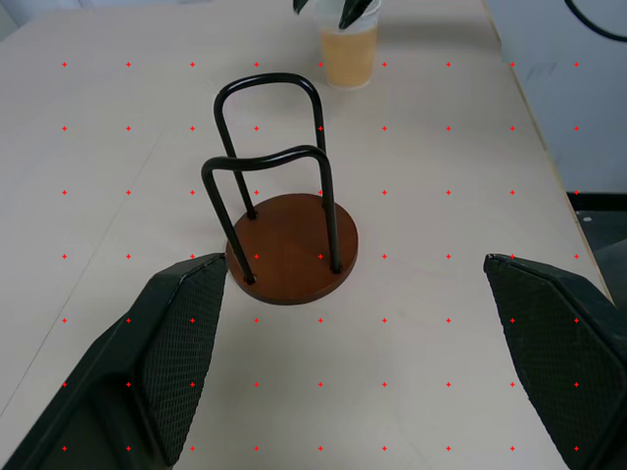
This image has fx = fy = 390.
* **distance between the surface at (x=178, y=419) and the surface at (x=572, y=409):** 7 cm
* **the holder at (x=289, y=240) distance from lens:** 29 cm
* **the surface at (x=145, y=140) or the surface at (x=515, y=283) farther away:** the surface at (x=145, y=140)
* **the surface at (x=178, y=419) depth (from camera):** 7 cm
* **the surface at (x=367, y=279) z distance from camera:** 28 cm
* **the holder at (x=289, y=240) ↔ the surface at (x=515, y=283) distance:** 22 cm
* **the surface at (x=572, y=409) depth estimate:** 7 cm
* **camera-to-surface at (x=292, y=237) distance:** 30 cm
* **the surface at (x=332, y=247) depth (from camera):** 24 cm
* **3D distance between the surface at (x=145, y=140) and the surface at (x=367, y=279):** 29 cm
